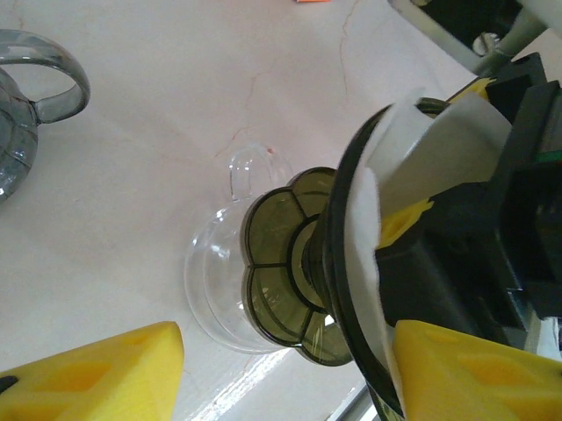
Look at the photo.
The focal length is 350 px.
When the dripper is moved to the white coffee filter, does it go right or left in the photo? right
On screen, is the white coffee filter positioned down or up compared with the dripper? up
Would moving the gripper ahead by 42mm leave its fingertips short of the dripper? yep
